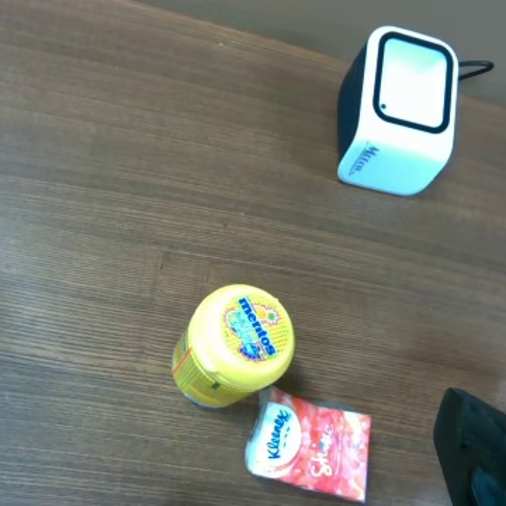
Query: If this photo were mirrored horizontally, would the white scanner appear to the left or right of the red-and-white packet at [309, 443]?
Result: Left
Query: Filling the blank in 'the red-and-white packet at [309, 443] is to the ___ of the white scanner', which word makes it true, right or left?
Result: Left
